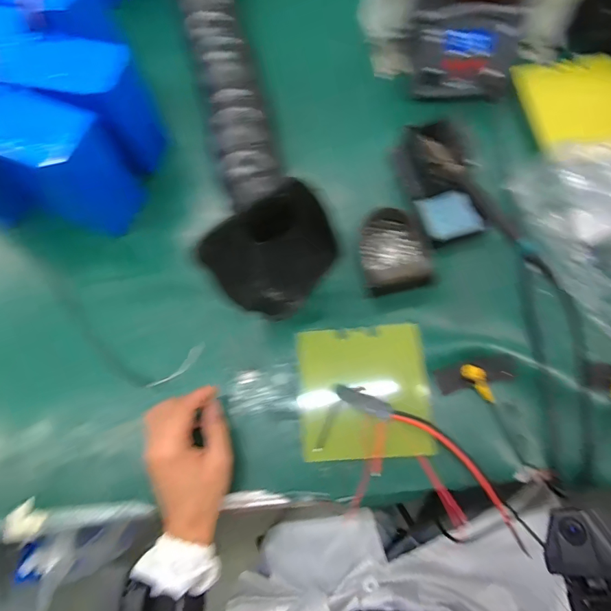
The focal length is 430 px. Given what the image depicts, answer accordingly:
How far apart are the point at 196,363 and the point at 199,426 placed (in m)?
0.10

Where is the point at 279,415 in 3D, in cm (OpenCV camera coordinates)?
(-2.9, 12.2, 47.6)

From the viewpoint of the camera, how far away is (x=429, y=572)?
1.730 ft

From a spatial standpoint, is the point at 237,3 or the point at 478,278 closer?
the point at 478,278

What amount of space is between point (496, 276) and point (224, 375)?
0.34 m

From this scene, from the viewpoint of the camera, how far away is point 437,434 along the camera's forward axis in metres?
0.45

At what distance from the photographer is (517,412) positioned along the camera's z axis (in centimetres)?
45.1

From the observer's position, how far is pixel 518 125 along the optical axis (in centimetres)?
56.7

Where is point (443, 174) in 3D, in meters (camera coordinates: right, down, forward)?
(0.158, -0.150, 0.495)

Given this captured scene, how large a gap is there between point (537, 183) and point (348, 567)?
50.4cm

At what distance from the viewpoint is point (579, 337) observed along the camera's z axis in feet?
1.58

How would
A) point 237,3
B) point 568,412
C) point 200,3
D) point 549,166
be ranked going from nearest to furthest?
point 568,412
point 549,166
point 200,3
point 237,3

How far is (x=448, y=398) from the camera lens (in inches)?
18.69

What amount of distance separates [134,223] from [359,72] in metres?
0.55

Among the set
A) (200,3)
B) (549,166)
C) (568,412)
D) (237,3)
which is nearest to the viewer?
(568,412)

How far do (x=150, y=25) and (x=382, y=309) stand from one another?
0.51 m

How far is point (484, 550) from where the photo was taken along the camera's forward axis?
0.54 metres

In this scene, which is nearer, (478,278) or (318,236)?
(318,236)

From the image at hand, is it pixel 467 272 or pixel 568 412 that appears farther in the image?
pixel 467 272

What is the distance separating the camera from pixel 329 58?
2.816ft

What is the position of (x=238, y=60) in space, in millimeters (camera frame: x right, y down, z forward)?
(-83, -303, 531)

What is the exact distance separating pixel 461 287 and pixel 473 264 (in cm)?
3.2

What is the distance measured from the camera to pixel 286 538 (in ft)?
1.74
